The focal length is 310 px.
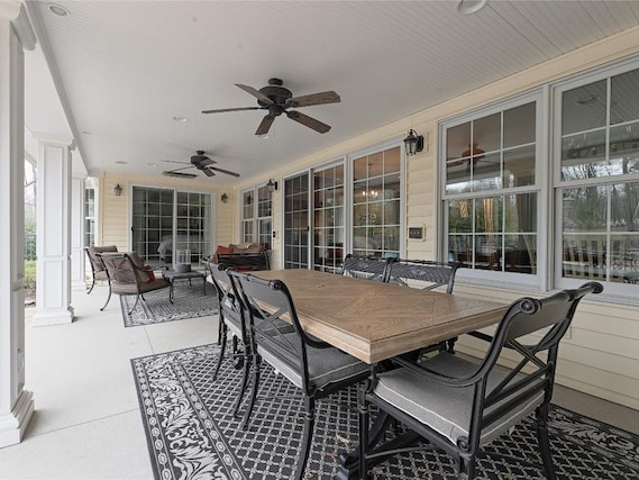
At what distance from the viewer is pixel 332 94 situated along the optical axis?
2.66 meters

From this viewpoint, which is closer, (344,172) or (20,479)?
(20,479)

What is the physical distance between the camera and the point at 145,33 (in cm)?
233

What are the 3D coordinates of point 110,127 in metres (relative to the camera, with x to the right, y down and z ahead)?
(-2.98, -1.60, 4.43)

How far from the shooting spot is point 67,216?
4036mm

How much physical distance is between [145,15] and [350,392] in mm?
3089

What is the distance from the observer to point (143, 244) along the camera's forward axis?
8227 millimetres

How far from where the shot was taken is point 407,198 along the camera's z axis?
4043mm

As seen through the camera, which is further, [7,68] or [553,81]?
[553,81]

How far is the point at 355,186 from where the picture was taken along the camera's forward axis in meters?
4.96

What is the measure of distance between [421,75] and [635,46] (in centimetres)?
150

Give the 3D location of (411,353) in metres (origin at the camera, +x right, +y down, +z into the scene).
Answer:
(0.53, 0.66, 1.84)

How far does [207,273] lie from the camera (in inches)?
230

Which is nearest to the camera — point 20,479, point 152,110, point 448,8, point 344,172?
point 20,479

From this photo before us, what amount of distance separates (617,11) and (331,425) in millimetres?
3341

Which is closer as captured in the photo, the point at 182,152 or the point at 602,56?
the point at 602,56

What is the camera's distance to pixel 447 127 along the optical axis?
3.63 m

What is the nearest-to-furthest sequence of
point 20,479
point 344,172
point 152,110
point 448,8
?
point 20,479 → point 448,8 → point 152,110 → point 344,172

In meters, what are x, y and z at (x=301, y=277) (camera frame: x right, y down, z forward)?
(-0.17, 0.34, 2.89)

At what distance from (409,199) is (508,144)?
3.98ft

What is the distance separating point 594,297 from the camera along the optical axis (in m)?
2.51

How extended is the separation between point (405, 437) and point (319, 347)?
608 millimetres

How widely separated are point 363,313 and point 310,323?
277 millimetres
